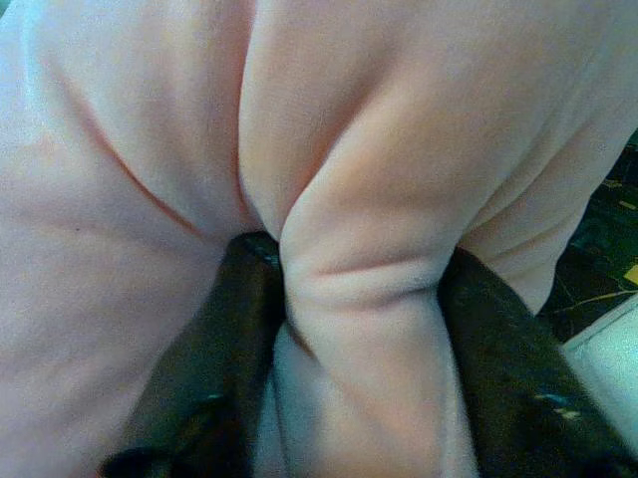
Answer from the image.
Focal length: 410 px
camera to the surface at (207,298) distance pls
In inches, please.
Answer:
It's 2.9 inches away.
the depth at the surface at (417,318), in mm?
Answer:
70 millimetres, roughly.
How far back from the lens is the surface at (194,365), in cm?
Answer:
Maybe 6.1 centimetres.
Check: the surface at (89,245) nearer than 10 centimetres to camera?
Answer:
yes
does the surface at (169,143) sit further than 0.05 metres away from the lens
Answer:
yes
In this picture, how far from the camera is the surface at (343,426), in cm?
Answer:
It's about 7.2 centimetres away.
